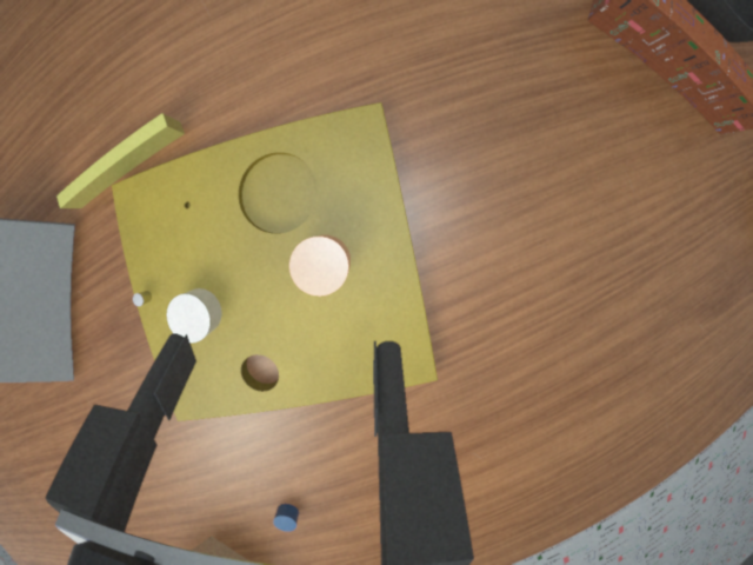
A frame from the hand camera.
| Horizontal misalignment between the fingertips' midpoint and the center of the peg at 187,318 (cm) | 5.9 |
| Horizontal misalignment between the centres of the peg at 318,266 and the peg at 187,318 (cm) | 7.6 |
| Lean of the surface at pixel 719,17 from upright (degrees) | 8 |
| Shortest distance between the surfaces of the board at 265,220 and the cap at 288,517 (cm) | 8.2 |
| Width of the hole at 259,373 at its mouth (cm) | 2.3 |
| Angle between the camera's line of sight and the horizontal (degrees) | 81 |
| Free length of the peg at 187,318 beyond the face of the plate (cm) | 1.7 |
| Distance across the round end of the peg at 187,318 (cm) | 2.5 |
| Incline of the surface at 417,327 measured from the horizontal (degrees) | 0 |
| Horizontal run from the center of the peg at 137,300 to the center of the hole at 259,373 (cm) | 8.1 |
